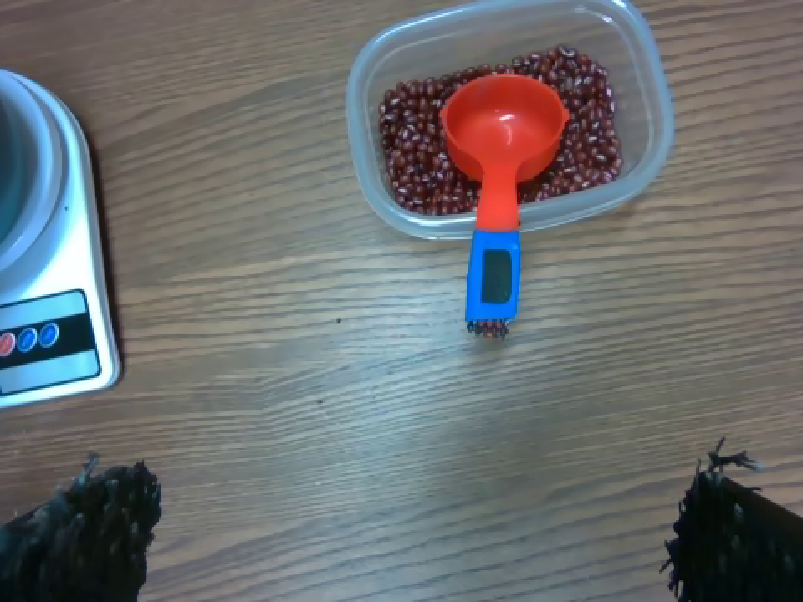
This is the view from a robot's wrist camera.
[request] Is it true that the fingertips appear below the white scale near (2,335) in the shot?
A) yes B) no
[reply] A
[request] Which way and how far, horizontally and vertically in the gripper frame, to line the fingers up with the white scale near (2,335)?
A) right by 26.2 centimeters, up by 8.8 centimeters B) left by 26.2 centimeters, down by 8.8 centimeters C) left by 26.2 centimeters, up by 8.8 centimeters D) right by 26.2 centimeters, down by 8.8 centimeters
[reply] B
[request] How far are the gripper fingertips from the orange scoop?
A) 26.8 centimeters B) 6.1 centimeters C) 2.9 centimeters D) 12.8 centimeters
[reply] A
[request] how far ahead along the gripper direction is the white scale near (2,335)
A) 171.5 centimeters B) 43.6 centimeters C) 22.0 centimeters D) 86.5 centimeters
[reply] C
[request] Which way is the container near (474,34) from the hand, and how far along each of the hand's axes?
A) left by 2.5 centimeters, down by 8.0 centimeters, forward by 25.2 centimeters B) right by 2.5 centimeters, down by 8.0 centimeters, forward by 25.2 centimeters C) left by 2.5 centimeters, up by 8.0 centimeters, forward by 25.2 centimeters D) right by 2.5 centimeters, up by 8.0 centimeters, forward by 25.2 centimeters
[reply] D
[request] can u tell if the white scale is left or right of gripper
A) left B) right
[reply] A
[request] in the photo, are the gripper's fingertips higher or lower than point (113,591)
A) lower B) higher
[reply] B
